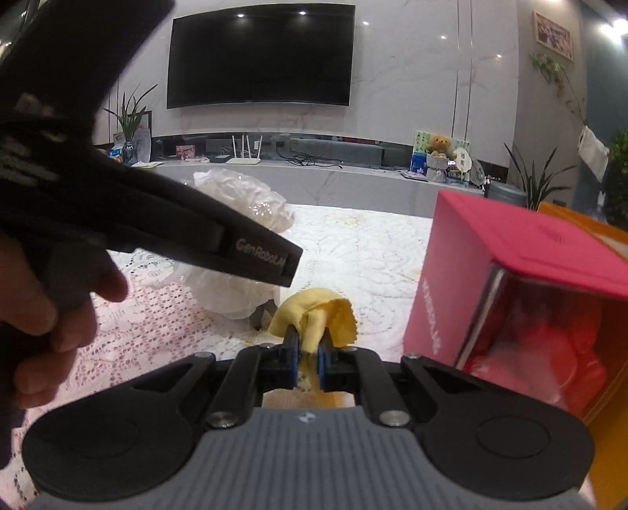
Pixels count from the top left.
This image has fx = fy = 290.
1. i need the depth for pixel (332,118)
In feet, please.
about 5.2 ft
2. depth of pixel (269,181)
In feet, please.
about 5.2 ft
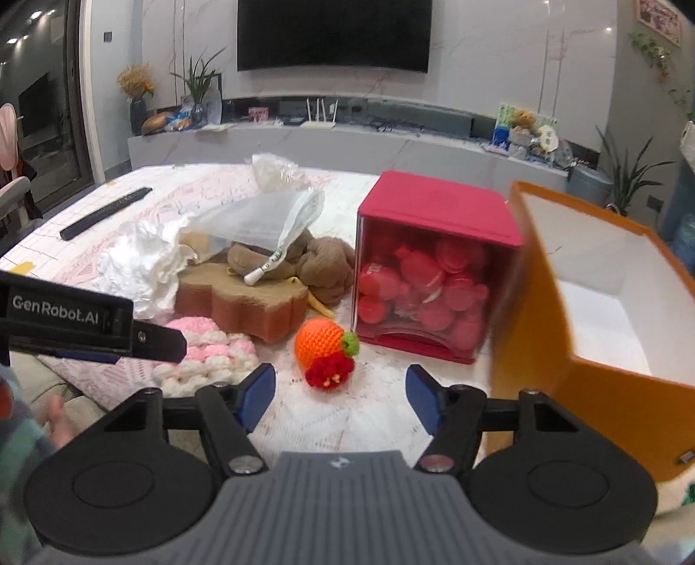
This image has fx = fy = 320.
3. i need the depth for pixel (196,102)
In feet, please.
about 5.8 ft
4. depth of pixel (245,247)
In feet, please.
about 0.9 ft
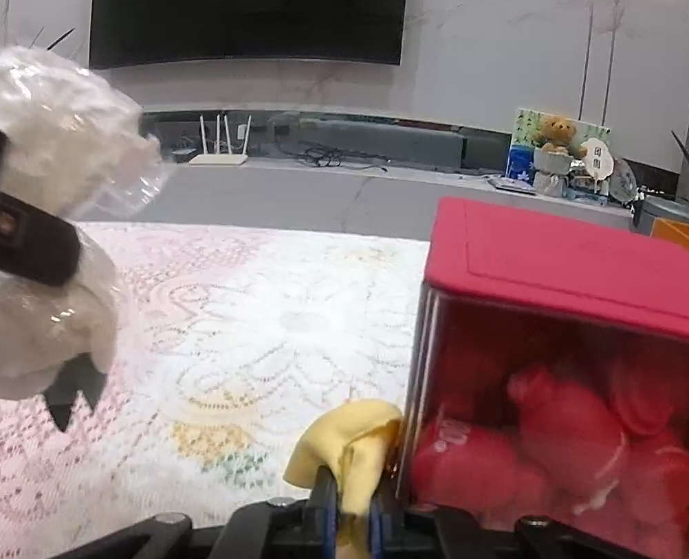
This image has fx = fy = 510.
5. i need the depth for pixel (311,215)
In feet, please.
about 5.5 ft
6. depth of pixel (23,36)
In feet, please.
about 5.7 ft
